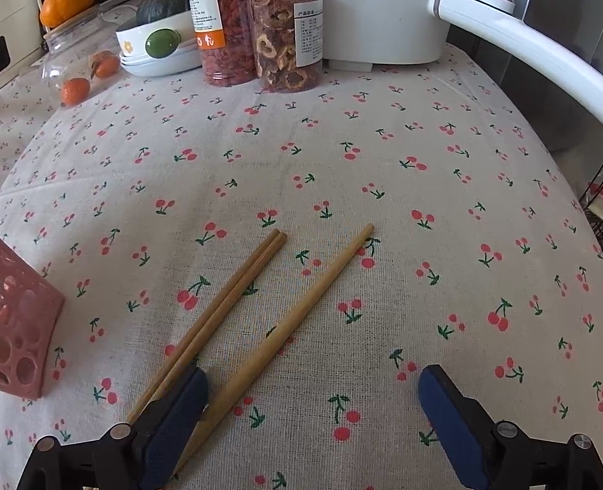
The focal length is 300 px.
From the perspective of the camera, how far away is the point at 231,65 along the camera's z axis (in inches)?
9.06

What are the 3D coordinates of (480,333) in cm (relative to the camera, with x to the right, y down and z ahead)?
(8.3, 3.8, 11.6)

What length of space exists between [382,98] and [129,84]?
289mm

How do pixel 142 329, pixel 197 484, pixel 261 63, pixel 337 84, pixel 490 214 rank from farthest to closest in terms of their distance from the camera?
pixel 337 84
pixel 261 63
pixel 490 214
pixel 142 329
pixel 197 484

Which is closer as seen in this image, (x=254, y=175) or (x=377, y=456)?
(x=377, y=456)

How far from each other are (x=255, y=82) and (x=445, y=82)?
191 millimetres

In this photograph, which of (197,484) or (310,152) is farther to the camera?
(310,152)

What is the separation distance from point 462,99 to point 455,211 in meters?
0.163

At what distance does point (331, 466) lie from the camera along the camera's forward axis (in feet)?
0.292

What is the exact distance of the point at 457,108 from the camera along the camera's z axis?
0.224m

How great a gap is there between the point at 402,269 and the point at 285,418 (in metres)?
0.085

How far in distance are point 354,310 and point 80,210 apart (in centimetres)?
19.6

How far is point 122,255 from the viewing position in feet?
0.485

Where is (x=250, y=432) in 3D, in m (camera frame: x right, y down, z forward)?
(-0.021, 0.071, 0.098)

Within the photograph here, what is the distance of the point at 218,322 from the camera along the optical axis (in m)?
0.123

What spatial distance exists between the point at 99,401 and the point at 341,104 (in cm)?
25.0

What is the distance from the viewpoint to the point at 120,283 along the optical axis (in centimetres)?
13.8

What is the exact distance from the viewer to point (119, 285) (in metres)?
0.137

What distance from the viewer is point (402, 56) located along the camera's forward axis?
0.236 metres

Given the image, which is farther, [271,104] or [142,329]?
[271,104]

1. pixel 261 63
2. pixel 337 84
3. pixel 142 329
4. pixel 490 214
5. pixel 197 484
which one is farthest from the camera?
pixel 337 84

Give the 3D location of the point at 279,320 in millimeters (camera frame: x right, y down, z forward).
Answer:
(-10, 32, 124)

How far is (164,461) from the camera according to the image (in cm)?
6.3
